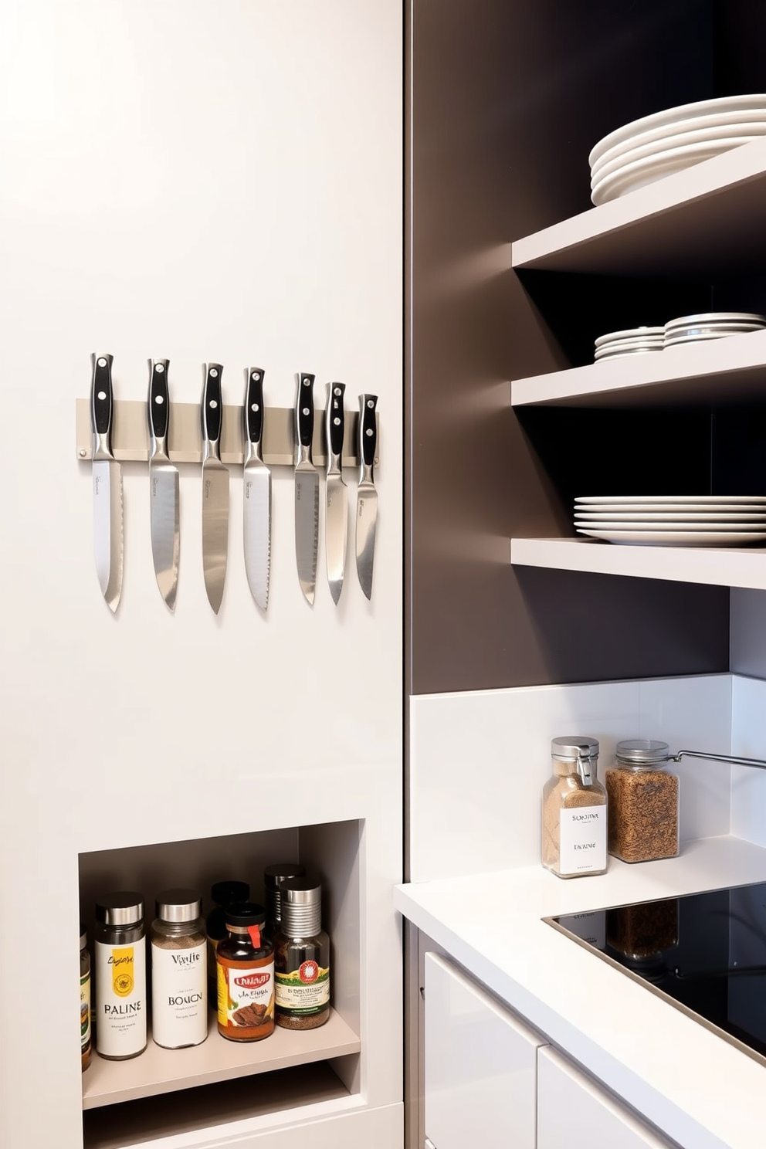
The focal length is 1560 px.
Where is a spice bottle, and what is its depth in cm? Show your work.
Position in the image: (179, 970)
Endpoints: (178, 889), (179, 1048)
Size in the image = sqrt((179 - 178)**2 + (1048 - 889)**2) = 159 px
True size ~ 19.0 cm
Depth = focal length * true size / size in the image = 1560 * 19.0 / 159 = 186.4 cm
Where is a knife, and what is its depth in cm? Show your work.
Position in the image: (105, 484)
Endpoints: (100, 355), (112, 610)
Size in the image = sqrt((112 - 100)**2 + (610 - 355)**2) = 255 px
True size ~ 28.7 cm
Depth = focal length * true size / size in the image = 1560 * 28.7 / 255 = 175.6 cm
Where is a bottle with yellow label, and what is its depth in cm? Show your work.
Position in the image: (118, 977)
Endpoints: (118, 892), (118, 1059)
Size in the image = 1059 - 892 = 167 px
True size ~ 19.8 cm
Depth = focal length * true size / size in the image = 1560 * 19.8 / 167 = 185.0 cm
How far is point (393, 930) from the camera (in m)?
1.931
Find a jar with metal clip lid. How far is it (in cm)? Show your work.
Position in the image: (574, 810)
Endpoints: (574, 737), (574, 877)
Size in the image = 877 - 737 = 140 px
True size ~ 17.3 cm
Depth = focal length * true size / size in the image = 1560 * 17.3 / 140 = 192.8 cm
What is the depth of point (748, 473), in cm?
207.2
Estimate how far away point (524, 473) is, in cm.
198.5
